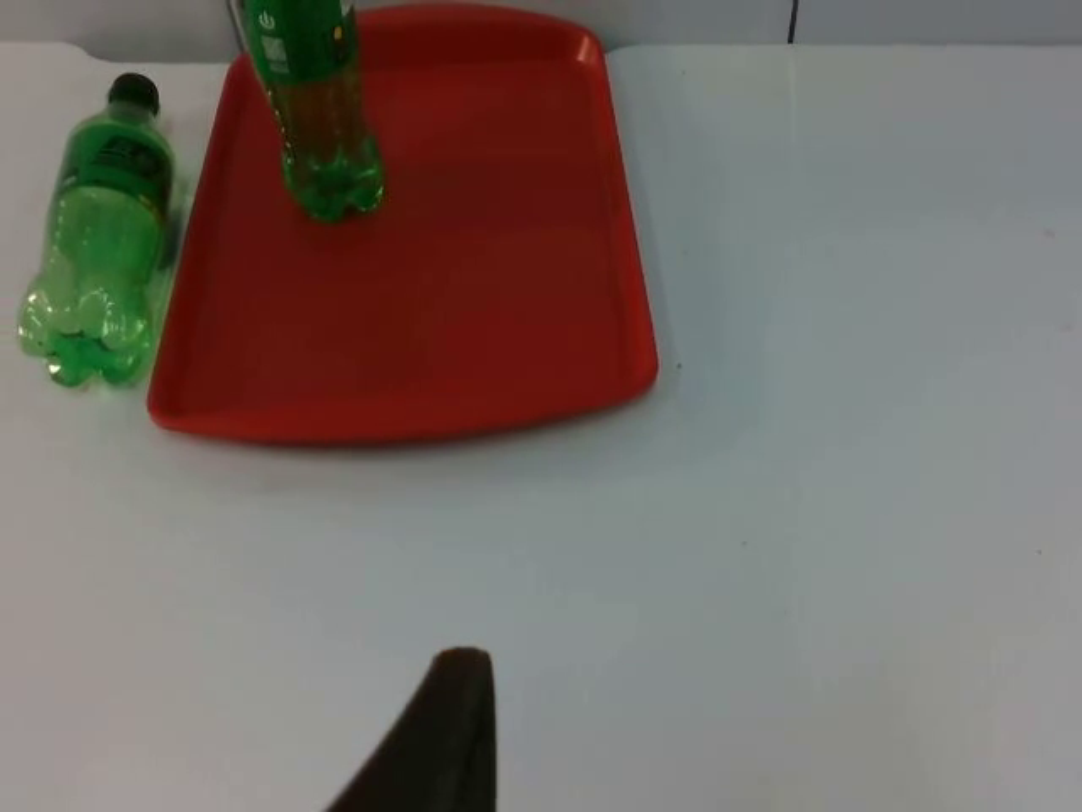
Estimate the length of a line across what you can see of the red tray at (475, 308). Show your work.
Actual size ≈ 25.5 cm
Edge pixels: (185, 256), (625, 193)
Size in the image = sqrt((625 - 185)^2 + (256 - 193)^2) = 444 px
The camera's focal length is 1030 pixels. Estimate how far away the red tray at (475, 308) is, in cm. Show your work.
Distance = focal length * actual size / size in the image = 1030 * 25.5 / 444 = 59.2 cm
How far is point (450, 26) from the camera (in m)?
0.704
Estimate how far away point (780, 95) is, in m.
0.680
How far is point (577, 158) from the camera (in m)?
0.641
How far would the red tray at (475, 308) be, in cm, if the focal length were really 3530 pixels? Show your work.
Distance = focal length * actual size / size in the image = 3530 * 25.5 / 444 = 202.7 cm
